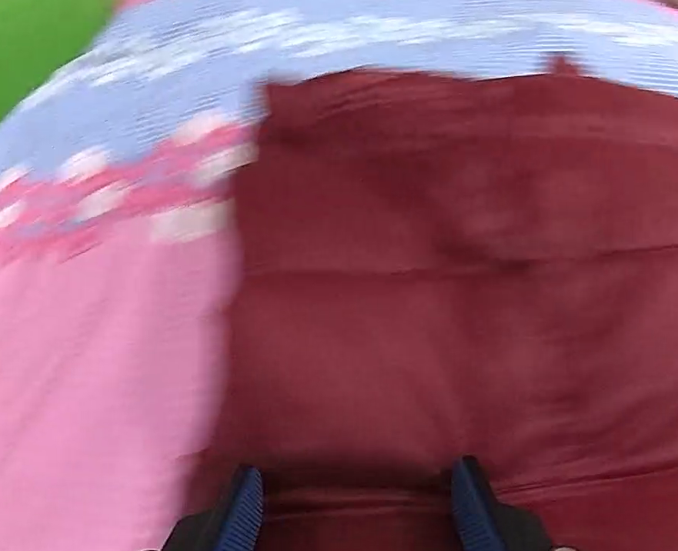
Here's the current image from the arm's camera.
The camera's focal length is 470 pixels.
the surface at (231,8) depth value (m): 0.42
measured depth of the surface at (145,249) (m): 0.27
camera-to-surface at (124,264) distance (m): 0.26
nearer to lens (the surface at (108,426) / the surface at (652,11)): surface at (108,426)
